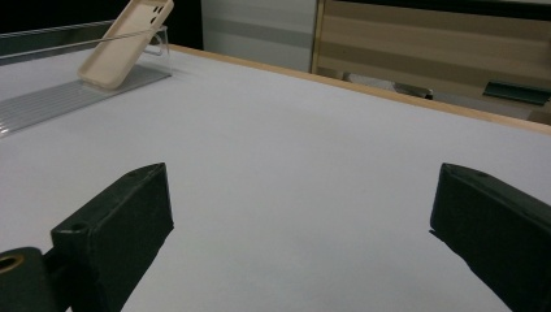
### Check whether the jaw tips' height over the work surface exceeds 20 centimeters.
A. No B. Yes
A.

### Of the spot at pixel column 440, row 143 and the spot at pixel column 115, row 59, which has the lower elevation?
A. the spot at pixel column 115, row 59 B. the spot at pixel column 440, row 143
B.

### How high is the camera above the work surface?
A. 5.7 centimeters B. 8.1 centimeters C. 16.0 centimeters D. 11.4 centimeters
C.

